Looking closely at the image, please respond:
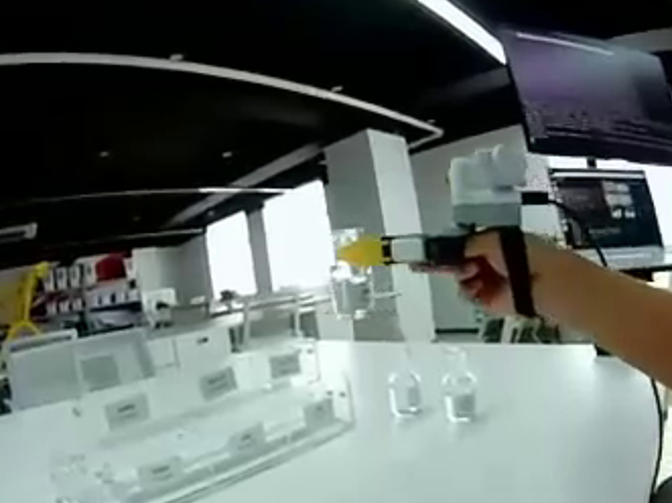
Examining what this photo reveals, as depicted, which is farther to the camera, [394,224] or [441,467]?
[394,224]

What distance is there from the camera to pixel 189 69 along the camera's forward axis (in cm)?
285.4

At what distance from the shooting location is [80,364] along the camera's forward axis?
3.473 feet

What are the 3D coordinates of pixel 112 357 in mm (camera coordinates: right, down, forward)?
(-668, 297, 1131)

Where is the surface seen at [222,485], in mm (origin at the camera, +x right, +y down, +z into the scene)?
(-119, 243, 390)

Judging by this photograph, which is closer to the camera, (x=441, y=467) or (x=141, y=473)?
(x=141, y=473)

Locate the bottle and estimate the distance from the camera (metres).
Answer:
[348,272], 0.436 metres

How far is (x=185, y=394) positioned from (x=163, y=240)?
5650 millimetres

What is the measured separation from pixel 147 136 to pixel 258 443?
4174mm

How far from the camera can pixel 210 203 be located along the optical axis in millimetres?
5578

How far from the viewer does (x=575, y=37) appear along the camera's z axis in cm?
93.1

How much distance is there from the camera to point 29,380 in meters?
0.929

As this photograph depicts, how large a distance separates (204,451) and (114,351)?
91.3 centimetres

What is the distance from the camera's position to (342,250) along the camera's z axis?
421 millimetres

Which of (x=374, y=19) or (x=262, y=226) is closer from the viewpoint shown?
(x=374, y=19)

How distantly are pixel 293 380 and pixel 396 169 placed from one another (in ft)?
15.128

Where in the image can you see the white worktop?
(451,493)

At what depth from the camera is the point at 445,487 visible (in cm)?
34.2

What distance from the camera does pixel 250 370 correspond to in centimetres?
52.0
